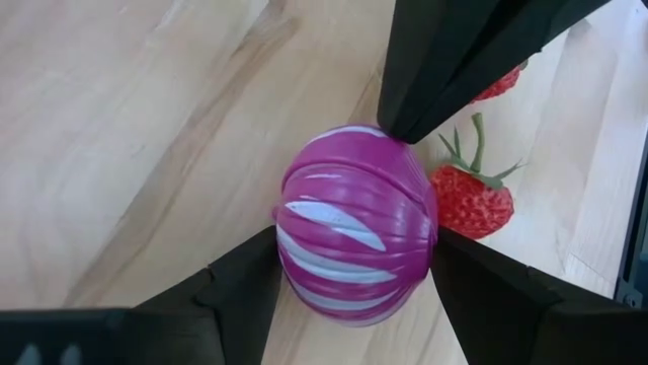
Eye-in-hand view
Against the strawberry located at 473,194 as a reference, what is the depth of the purple-and-white striped ball relative to the camera? Select farther or closer.
[A] closer
[B] farther
A
Imagine someone sliding the purple-and-white striped ball over to the strawberry located at 473,194. Right or left, in the image?
[A] left
[B] right
B
To decrease the distance from the strawberry located at 473,194, which vertical direction in the image should the gripper take?
[A] up
[B] down
A
